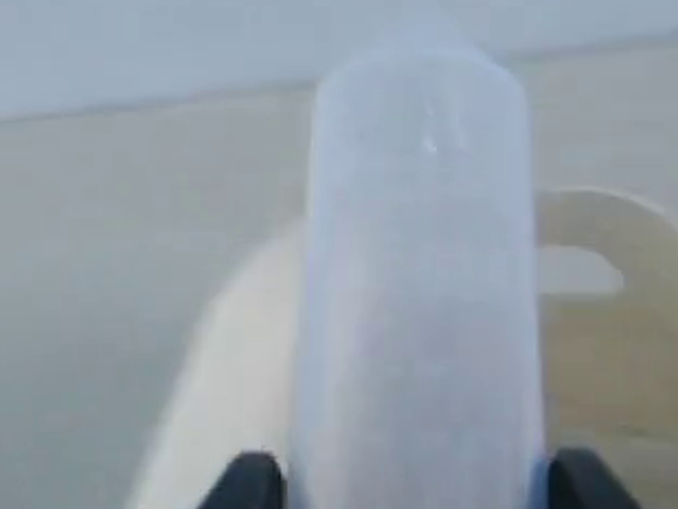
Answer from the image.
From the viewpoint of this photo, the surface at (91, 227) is 0.706 m away.
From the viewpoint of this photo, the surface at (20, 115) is 0.838 m away.
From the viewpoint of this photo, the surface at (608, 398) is 0.403 m away.
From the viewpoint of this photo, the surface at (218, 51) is 0.679 m away.
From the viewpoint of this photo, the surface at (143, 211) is 0.684 m away.
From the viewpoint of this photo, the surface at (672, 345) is 0.357 m away.
